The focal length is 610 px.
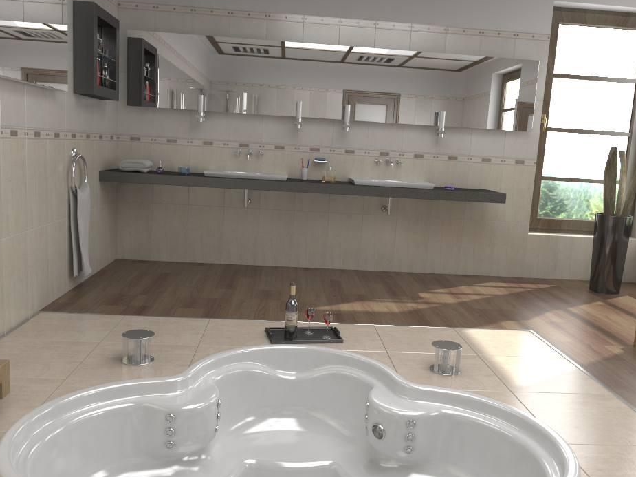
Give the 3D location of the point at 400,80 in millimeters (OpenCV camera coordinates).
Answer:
(694, -1330, 5125)

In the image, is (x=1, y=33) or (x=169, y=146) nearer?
(x=1, y=33)

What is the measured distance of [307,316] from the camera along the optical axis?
345 cm

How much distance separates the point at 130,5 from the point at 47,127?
1.82 m

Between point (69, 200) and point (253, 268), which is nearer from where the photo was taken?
point (69, 200)

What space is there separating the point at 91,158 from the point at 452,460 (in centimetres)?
331

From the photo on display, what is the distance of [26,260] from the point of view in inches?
136

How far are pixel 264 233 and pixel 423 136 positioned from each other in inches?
63.8

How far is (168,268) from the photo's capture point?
504cm

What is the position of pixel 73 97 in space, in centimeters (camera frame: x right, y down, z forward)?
(-162, -93, 408)

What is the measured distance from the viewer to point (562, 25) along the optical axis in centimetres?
539

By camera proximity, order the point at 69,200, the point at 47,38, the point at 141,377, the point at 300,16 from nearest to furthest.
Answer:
1. the point at 141,377
2. the point at 47,38
3. the point at 69,200
4. the point at 300,16

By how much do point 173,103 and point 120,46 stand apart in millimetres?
631

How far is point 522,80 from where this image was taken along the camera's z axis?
5177 millimetres

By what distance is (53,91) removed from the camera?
3732 millimetres

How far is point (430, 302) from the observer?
440cm

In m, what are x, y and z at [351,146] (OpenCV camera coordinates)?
(0.29, -0.79, 5.27)

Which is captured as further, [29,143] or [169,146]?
[169,146]

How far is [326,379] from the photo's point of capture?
3.14 m

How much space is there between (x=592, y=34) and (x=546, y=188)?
1.42 metres

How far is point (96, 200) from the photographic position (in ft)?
15.3

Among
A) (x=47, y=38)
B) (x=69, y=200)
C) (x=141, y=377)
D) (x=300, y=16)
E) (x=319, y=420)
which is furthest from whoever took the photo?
(x=300, y=16)

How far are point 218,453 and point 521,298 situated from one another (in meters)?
2.80
